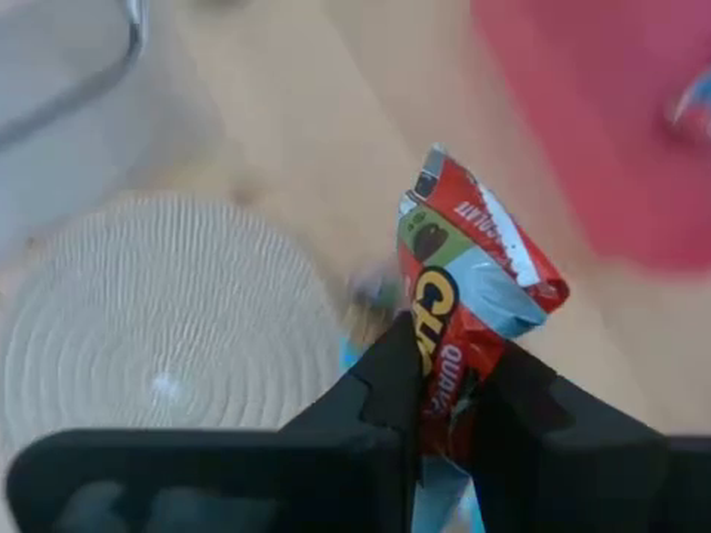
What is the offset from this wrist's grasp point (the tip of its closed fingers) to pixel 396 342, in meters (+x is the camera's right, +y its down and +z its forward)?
(-0.009, -0.004, -0.018)

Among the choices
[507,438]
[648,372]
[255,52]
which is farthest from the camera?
[255,52]

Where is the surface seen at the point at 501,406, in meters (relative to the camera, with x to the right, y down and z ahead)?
(0.023, 0.022, 0.073)

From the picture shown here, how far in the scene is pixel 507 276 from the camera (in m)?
0.083

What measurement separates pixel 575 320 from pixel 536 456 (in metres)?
0.213

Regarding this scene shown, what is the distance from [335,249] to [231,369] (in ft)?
0.279

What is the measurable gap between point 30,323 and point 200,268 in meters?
0.101

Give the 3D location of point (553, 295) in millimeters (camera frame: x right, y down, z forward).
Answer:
(33, 5, 79)

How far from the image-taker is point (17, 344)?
0.903ft

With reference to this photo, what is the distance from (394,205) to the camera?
26.6 centimetres

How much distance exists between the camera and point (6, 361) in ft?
0.906

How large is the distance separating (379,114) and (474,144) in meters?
0.056

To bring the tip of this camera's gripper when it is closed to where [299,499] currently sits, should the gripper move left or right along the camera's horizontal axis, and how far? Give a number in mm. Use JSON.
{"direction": "left", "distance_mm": 21}

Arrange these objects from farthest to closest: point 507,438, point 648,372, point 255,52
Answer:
point 255,52
point 648,372
point 507,438

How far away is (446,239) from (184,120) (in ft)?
0.757

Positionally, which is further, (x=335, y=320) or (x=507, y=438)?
(x=335, y=320)

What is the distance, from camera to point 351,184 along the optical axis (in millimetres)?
269

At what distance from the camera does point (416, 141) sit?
0.877 feet

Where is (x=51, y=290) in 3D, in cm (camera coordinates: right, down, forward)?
(-16.8, 1.3, 27.5)

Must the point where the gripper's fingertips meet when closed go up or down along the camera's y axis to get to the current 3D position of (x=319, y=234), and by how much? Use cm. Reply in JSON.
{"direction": "up", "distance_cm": 3.6}

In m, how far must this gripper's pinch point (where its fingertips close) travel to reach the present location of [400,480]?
0.050

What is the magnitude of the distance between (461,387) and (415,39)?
24.3 cm

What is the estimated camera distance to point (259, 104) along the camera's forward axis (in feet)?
0.909

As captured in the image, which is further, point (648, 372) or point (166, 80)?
point (166, 80)

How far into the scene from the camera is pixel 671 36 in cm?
25.2

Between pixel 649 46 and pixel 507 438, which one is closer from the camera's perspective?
pixel 507 438

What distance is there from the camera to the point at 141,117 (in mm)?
280
